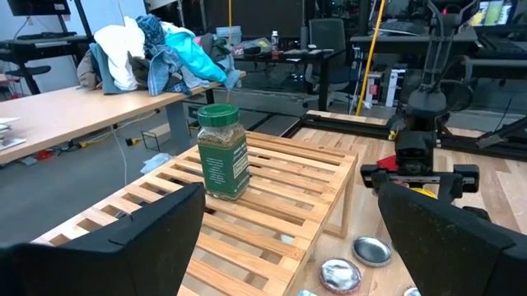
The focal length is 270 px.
- Estimate how far from the lens the green-capped jar is.
- Roughly 28.6 centimeters
- Estimate how far from the lens the light-wood shelf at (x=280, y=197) is.
- Roughly 32.6 centimeters
- How wide is the green-capped jar, so I know how far to open the claw?
- Roughly 5.5 centimeters
- The green-capped jar — real length?
- Roughly 11.1 centimeters
